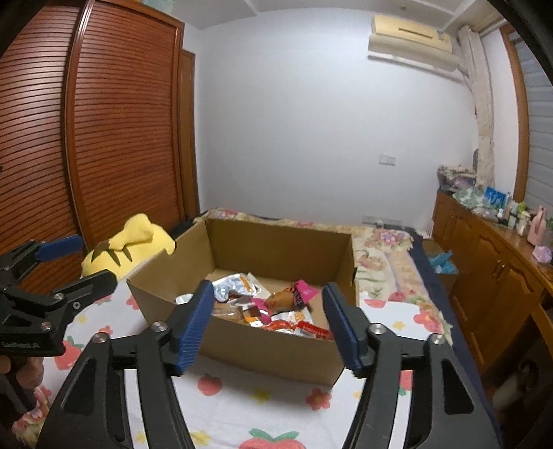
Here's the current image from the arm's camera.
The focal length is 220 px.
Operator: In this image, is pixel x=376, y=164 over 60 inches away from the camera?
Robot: yep
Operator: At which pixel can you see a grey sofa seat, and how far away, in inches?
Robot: I don't see any grey sofa seat in this image.
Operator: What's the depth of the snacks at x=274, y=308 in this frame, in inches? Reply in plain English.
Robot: Its depth is about 13.7 inches.
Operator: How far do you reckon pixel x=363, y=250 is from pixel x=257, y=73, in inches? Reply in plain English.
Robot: Around 72.4 inches, point to point.
